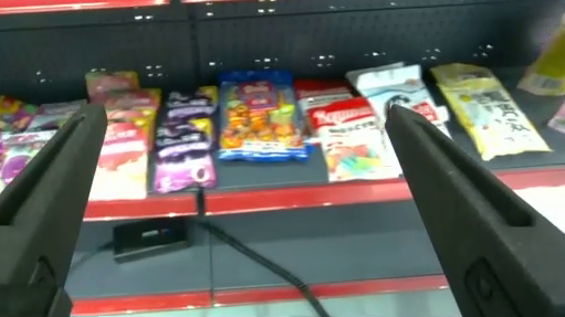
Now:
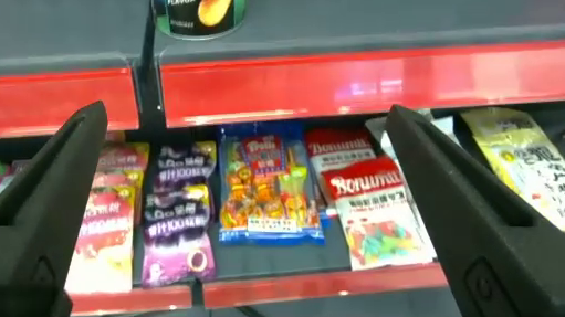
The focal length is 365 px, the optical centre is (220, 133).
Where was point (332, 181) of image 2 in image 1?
[314, 114]
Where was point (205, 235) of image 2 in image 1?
[207, 156]
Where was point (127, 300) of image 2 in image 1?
[142, 206]
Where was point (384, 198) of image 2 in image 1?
[357, 126]
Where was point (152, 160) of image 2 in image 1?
[162, 101]
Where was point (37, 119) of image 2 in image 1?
out of view
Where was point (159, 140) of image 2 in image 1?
[169, 86]
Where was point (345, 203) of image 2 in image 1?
[325, 131]
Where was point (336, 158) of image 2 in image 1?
[320, 100]
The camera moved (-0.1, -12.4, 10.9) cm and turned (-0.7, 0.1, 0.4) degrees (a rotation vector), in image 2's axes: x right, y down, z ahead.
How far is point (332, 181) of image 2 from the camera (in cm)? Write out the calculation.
In image 1: (314, 114)
Lens distortion: small
Without the rotation = (314, 114) rotated by (0.7, -0.1, -0.4) degrees = (313, 109)
Disparity in y = 109 - 181 = -72 px
Pixels from centre = 109 - 133 = -24 px
Depth = (focal length · move down - pixels from centre · move ahead) / disparity = (365 · (-12.4) - (-24) · 10.9) / (-72) = (-4526 - (-261.6)) / (-72) = -4264.4 / (-72) = 59.2 cm
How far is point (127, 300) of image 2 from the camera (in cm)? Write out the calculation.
In image 1: (142, 206)
Lens distortion: small
Without the rotation = (142, 206) rotated by (0.7, -0.1, -0.4) degrees = (142, 202)
Disparity in y = 202 - 300 = -98 px
Pixels from centre = 202 - 133 = 69 px
Depth = (focal length · move down - pixels from centre · move ahead) / disparity = (365 · (-12.4) - 69 · 10.9) / (-98) = (-4526 - 752.1) / (-98) = -5278.1 / (-98) = 53.9 cm
